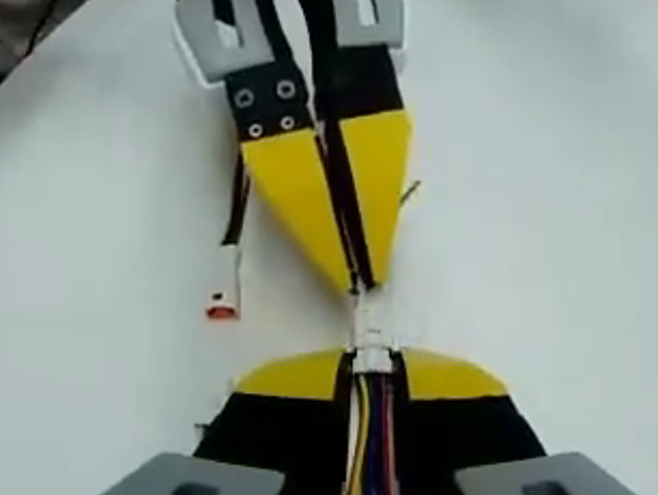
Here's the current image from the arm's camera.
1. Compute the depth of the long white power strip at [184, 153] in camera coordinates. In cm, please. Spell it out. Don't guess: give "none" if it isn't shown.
none
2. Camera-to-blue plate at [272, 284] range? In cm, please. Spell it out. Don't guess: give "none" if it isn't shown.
none
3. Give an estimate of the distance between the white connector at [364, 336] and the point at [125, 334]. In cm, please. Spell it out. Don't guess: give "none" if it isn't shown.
eight centimetres
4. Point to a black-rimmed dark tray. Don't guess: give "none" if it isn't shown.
none
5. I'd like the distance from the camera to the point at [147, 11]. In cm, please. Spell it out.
thirty-two centimetres
